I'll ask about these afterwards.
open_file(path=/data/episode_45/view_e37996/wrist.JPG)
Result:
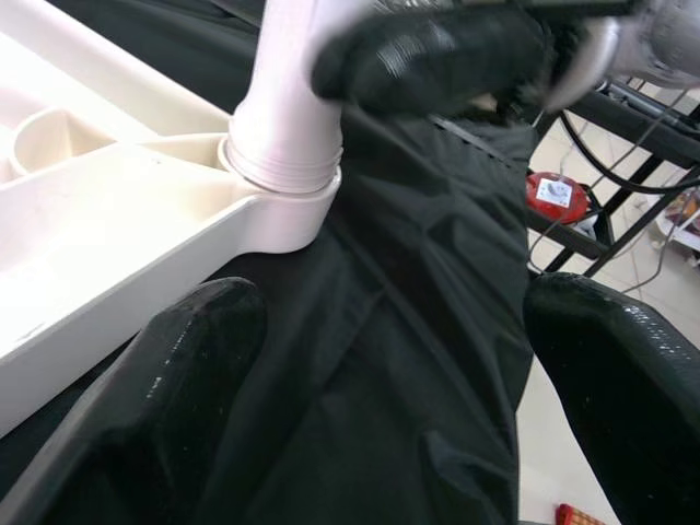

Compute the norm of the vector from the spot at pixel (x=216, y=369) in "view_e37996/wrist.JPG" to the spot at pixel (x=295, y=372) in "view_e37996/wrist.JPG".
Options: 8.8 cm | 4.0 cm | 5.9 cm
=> 8.8 cm
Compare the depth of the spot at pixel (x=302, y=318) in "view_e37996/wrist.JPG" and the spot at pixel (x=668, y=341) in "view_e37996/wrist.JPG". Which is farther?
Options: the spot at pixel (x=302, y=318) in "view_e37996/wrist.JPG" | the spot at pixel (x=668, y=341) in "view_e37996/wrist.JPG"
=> the spot at pixel (x=302, y=318) in "view_e37996/wrist.JPG"
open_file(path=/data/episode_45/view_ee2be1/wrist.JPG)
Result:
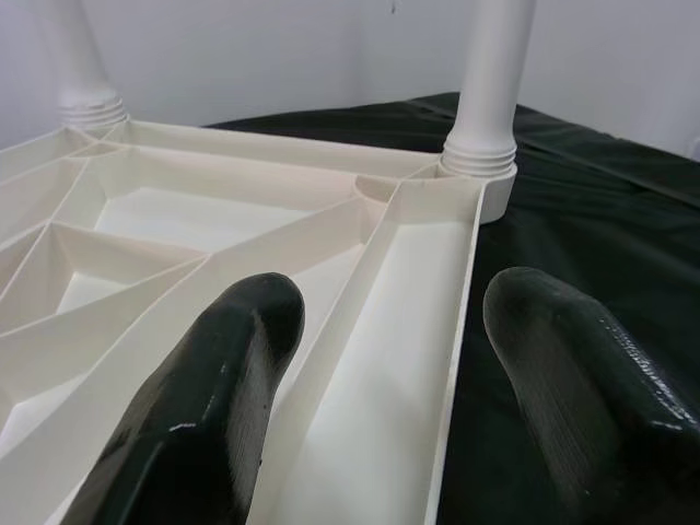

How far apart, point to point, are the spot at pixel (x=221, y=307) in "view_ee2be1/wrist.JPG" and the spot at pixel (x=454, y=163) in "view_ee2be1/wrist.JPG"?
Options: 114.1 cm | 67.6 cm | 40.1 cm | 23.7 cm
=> 23.7 cm
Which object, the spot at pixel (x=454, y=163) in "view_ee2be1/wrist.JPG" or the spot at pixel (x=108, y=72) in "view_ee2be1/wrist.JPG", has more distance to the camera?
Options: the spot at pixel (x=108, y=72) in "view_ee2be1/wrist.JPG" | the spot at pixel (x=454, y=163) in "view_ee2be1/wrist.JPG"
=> the spot at pixel (x=108, y=72) in "view_ee2be1/wrist.JPG"
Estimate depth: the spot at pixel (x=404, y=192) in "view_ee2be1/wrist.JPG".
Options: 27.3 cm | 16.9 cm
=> 27.3 cm
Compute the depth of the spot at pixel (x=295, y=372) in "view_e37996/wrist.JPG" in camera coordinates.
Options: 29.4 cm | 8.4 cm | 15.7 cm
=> 15.7 cm
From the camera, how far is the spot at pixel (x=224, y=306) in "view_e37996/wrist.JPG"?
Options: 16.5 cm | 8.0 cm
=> 8.0 cm
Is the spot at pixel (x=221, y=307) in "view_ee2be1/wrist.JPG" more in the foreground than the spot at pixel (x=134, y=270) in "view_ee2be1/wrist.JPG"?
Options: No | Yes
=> Yes
